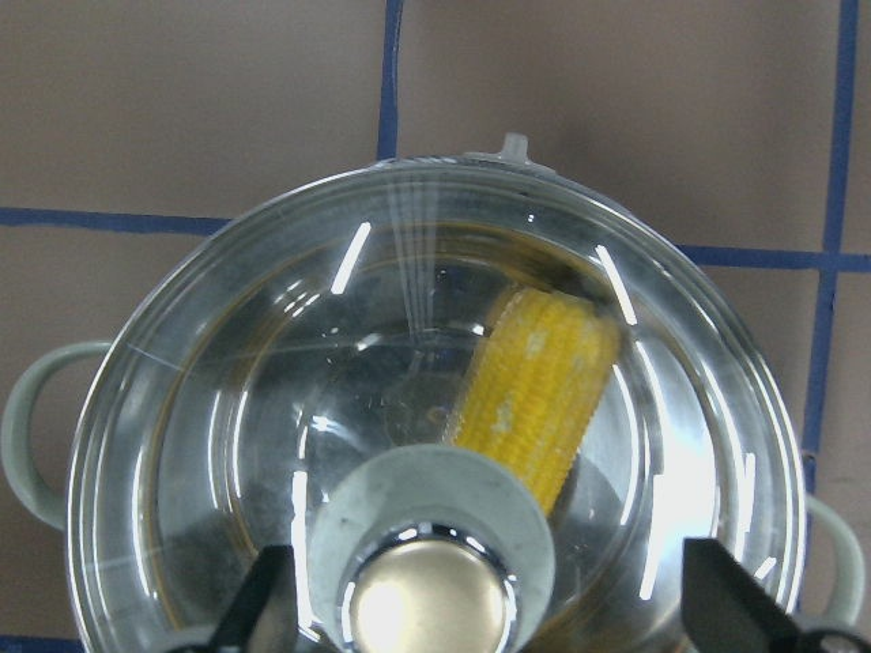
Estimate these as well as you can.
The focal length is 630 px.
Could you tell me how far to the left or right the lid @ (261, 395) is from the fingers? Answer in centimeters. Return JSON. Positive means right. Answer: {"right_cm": -8.7}
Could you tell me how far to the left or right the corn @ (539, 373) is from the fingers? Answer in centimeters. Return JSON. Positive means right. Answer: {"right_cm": 2.7}
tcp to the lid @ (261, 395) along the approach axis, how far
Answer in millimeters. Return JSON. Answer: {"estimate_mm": 112}
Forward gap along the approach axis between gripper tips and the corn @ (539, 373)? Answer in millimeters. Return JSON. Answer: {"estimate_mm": 87}
